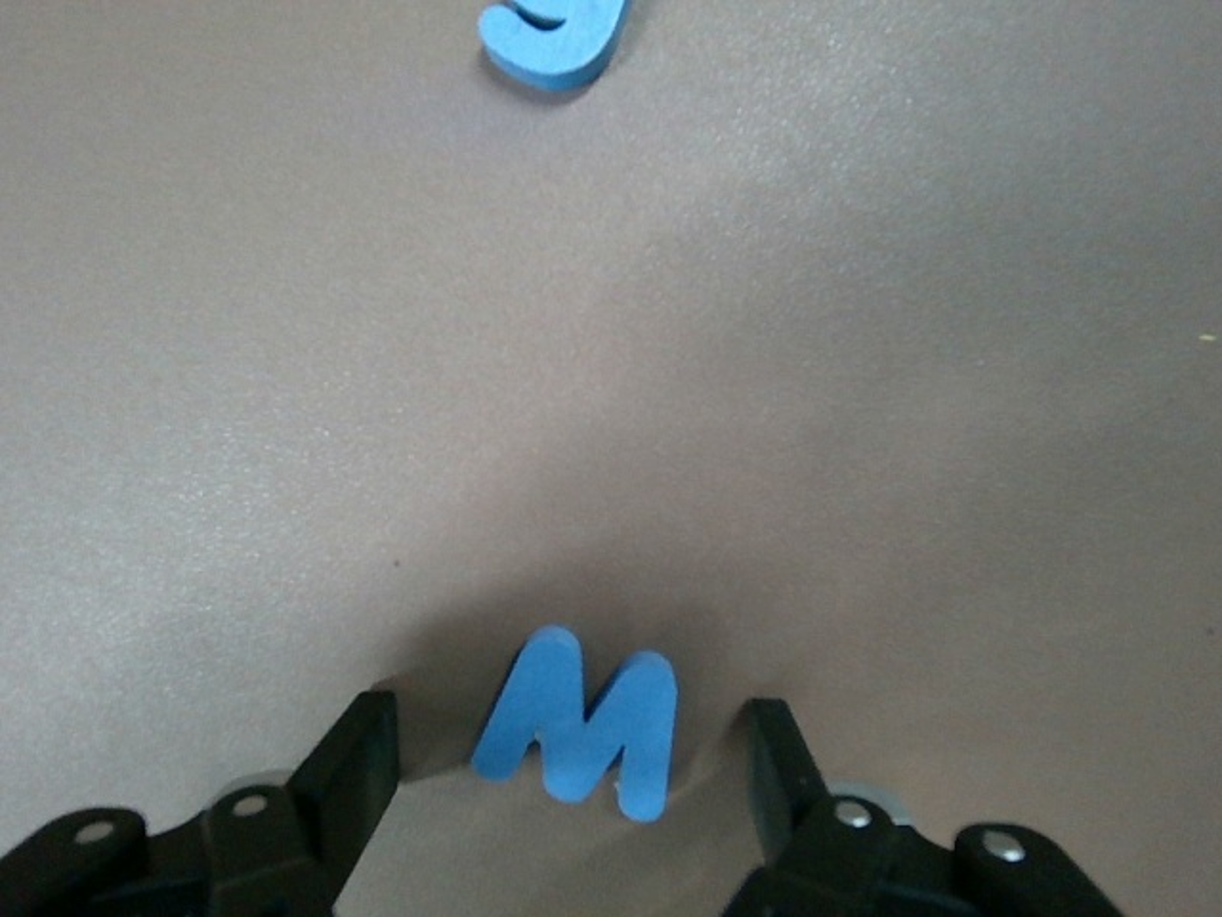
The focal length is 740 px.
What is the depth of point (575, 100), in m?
0.13
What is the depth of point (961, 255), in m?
0.14
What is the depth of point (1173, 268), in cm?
13.4
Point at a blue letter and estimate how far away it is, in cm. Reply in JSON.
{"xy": [541, 705], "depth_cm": 13.9}
